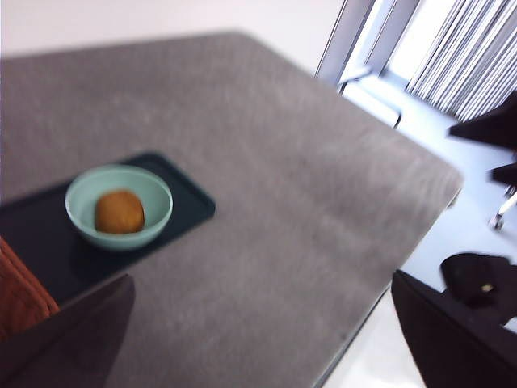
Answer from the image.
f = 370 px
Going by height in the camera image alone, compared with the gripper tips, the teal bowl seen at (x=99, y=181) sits higher.
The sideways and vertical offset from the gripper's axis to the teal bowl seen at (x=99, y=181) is 21.6 centimeters to the left and 8.1 centimeters down.
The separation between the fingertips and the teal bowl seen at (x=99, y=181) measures 42.0 centimeters.
